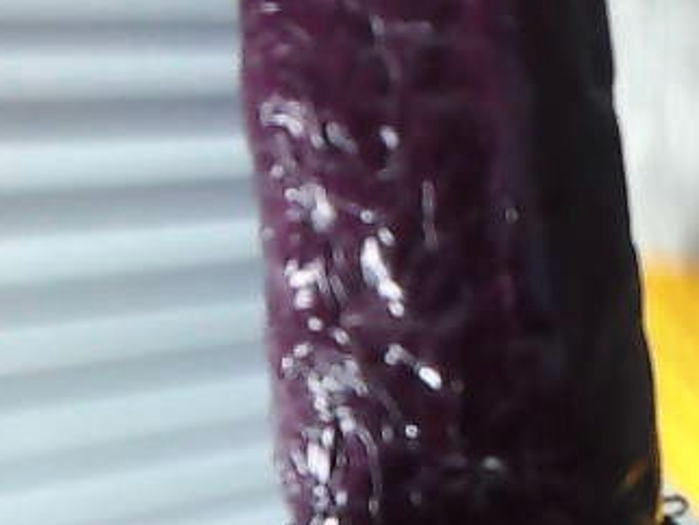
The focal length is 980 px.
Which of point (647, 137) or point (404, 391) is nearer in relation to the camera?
point (404, 391)

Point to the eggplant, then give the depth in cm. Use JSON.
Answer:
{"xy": [441, 304], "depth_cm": 9.3}

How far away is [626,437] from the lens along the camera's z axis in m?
0.096

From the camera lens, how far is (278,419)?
4.08 inches

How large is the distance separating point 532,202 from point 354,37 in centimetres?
2.2

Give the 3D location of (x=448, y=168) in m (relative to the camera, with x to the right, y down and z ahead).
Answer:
(0.009, -0.009, 0.091)

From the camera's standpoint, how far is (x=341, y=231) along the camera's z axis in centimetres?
9.5

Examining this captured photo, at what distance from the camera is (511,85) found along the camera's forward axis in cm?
9.0

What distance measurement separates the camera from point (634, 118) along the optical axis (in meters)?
0.297

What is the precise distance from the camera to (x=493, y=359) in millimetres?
92

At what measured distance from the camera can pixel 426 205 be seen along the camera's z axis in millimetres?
92

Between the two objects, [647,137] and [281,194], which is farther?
[647,137]

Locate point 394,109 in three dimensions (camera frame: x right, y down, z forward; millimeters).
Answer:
(4, -14, 92)

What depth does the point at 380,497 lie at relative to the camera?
98mm

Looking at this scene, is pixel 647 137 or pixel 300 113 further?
pixel 647 137

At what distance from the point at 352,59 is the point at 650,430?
48 mm
